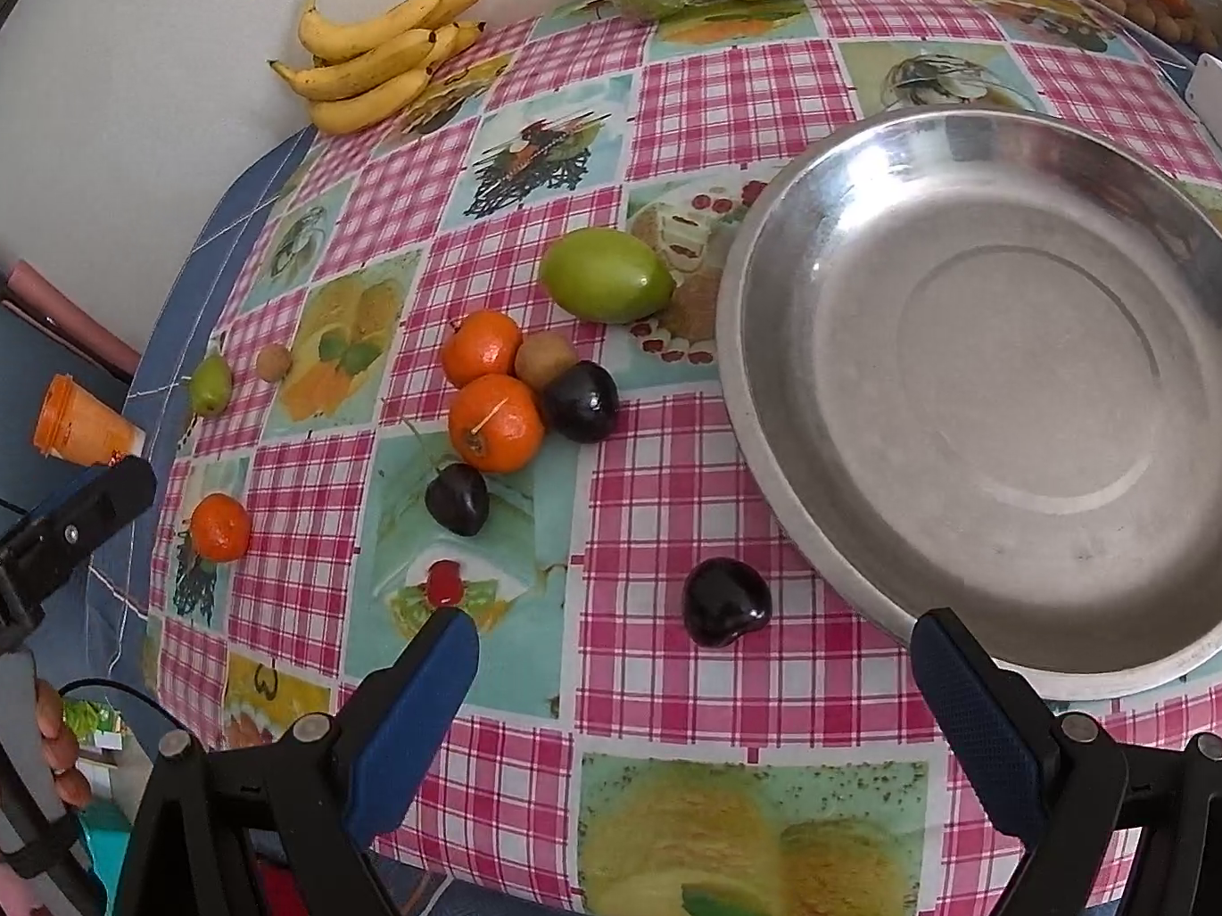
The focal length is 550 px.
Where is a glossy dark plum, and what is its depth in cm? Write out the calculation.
Location: (725, 598)
Endpoints: (683, 618), (763, 580)
Span in the image = √((763 − 683)² + (618 − 580)²) = 89 px
Physical span ≈ 2.8 cm
Depth = focal length × physical span / span in the image = 550 × 2.8 / 89 = 17.3 cm
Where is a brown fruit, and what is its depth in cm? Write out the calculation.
Location: (547, 352)
Endpoints: (517, 375), (566, 339)
Span in the image = √((566 − 517)² + (375 − 339)²) = 61 px
Physical span ≈ 2.4 cm
Depth = focal length × physical span / span in the image = 550 × 2.4 / 61 = 21.6 cm
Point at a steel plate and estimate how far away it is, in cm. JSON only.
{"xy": [1012, 389], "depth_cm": 17.7}
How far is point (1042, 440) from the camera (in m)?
0.168
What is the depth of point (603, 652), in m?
0.182
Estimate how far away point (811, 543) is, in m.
0.146
